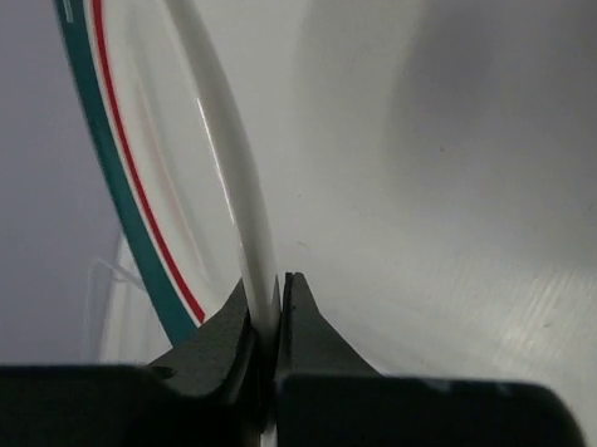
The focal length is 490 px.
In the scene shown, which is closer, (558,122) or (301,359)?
(301,359)

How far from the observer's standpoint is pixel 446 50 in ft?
1.184

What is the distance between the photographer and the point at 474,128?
35.1cm

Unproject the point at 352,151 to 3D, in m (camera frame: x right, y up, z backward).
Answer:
(0.046, 0.062, -0.424)

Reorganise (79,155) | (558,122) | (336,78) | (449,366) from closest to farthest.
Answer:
(558,122) < (449,366) < (336,78) < (79,155)

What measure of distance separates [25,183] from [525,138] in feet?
1.768

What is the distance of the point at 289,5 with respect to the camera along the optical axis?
464mm

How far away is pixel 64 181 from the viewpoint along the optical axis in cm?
61.2

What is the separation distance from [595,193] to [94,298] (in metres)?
0.648

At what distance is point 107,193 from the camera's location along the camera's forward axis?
0.659 meters

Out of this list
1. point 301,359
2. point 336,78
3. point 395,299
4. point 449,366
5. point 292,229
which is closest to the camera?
point 301,359

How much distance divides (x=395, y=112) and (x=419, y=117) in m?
0.022

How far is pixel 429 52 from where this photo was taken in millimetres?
371

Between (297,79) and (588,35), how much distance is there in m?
0.244

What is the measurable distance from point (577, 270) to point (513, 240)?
0.044 meters

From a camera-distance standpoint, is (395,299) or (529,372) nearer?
(529,372)

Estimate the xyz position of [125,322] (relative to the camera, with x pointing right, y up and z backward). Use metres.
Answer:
(-0.250, -0.142, -0.706)

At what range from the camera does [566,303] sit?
1.036 ft

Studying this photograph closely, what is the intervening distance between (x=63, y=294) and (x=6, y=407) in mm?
720

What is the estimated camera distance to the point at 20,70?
20.69 inches

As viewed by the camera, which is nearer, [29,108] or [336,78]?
[336,78]

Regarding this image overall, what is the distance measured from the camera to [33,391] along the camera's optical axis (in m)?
0.033

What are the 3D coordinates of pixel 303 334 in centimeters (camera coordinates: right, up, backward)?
(0.1, -2.1, -9.3)
